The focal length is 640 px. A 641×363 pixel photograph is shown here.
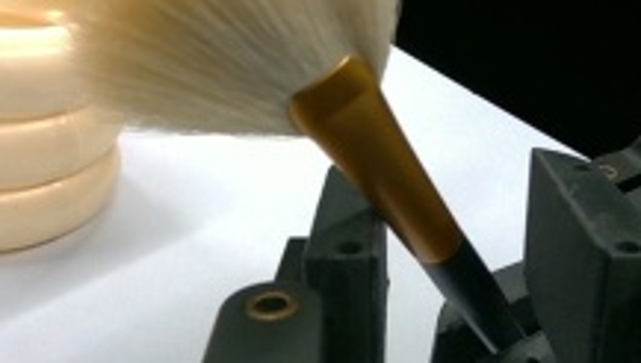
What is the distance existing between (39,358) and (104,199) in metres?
0.080

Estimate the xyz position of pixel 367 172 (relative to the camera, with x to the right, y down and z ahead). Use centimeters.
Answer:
(0.6, -0.1, 7.4)

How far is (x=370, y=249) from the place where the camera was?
77 mm

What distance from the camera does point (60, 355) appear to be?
24.7cm

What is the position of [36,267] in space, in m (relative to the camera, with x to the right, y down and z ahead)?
(-0.113, 0.034, 0.278)

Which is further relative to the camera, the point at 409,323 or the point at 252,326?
the point at 409,323

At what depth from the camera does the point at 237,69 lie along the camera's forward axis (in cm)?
6.7

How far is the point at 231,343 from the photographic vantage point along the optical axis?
0.067m

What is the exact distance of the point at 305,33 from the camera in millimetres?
66

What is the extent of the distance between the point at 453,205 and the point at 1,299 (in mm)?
241

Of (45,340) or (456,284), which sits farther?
(45,340)

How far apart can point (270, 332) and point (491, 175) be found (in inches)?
15.08

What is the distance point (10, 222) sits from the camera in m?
0.268

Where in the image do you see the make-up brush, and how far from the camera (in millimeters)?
(373, 151), 72 millimeters

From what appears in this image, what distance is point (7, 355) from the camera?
242 millimetres

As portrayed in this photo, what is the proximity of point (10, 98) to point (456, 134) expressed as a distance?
0.308 m

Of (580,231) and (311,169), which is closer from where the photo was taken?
(580,231)

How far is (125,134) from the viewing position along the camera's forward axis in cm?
37.0
